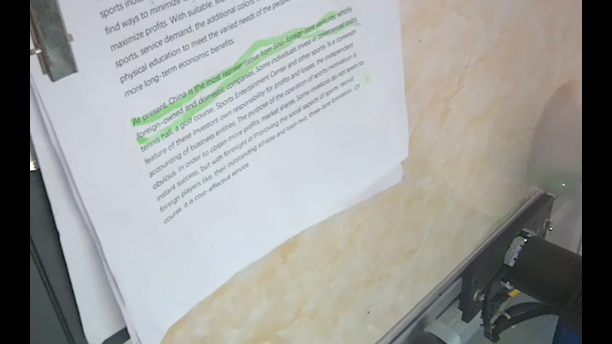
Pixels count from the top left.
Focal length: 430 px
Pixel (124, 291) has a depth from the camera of 0.20 metres.
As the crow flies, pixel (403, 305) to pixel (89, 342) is 0.32 metres.
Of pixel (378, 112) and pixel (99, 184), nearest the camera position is pixel (99, 184).
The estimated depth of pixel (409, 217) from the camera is 0.41 metres.
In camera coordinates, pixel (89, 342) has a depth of 0.20 metres.
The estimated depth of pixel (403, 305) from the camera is 0.46 metres.
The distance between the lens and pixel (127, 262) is 0.20 metres.
